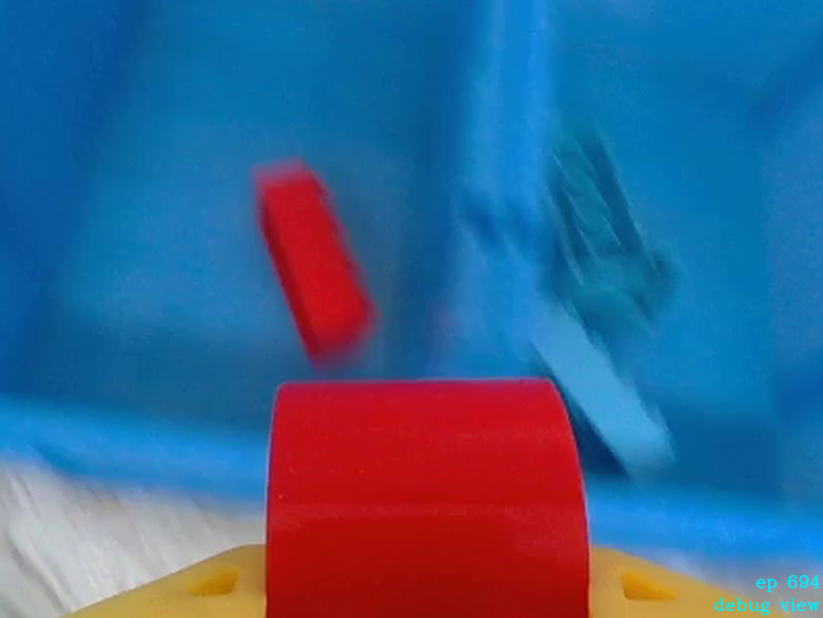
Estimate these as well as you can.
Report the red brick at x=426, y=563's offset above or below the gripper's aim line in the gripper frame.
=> 0.8 inches up
